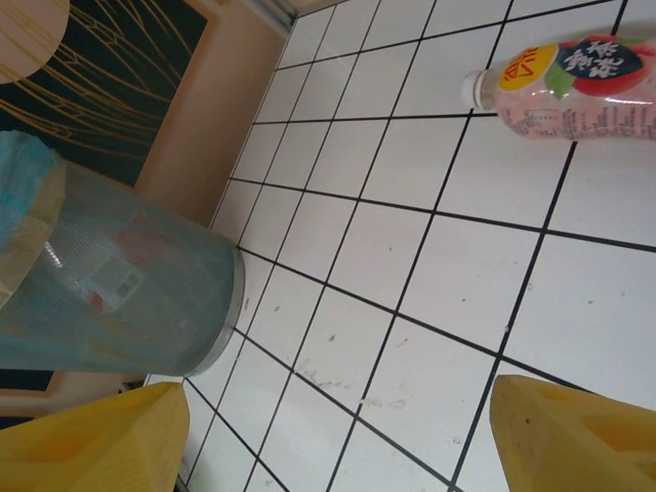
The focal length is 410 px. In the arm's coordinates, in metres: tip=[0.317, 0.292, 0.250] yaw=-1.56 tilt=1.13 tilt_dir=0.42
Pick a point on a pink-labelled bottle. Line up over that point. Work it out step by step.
Pink-labelled bottle: pixel (588, 87)
Where the gripper would land: (587, 443)
Offset right in the image ≈ 0.075 m
Offset up in the image ≈ 0.196 m
Image right, in the arm's axes = (cos(yaw), sin(yaw)) = (cos(-1.56), sin(-1.56)) = (0.011, -1.000)
Image up, in the arm's axes = (-sin(yaw), cos(yaw)) = (1.000, 0.011)
Move = offset right × image right + offset up × image up = 0.075 × (0.011, -1.000) + 0.196 × (1.000, 0.011) = (0.197, -0.073) m
New position = tip + move = (0.317, 0.292) + (0.197, -0.073) = (0.514, 0.219) m
Distance to move = √(0.197² + (-0.073)²) = 0.210 m
Lined up before the move (within 0.02 m)? 0.210 ≥ 0.02, so no
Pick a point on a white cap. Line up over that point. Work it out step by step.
White cap: pixel (473, 82)
Where the gripper would land: (587, 443)
Offset right in the image ≈ 0.009 m, ignoring height (the point only appears left of the landing spot because of the viewpoint)
Offset up in the image ≈ 0.263 m
Image right, in the arm's axes = (cos(yaw), sin(yaw)) = (cos(-1.56), sin(-1.56)) = (0.011, -1.000)
Image up, in the arm's axes = (-sin(yaw), cos(yaw)) = (1.000, 0.011)
Move = offset right × image right + offset up × image up = 0.009 × (0.011, -1.000) + 0.263 × (1.000, 0.011) = (0.263, -0.006) m
New position = tip + move = (0.317, 0.292) + (0.263, -0.006) = (0.580, 0.286) m
Distance to move = √(0.263² + (-0.006)²) = 0.263 m
Lined up before the move (within 0.02 m)? 0.263 ≥ 0.02, so no
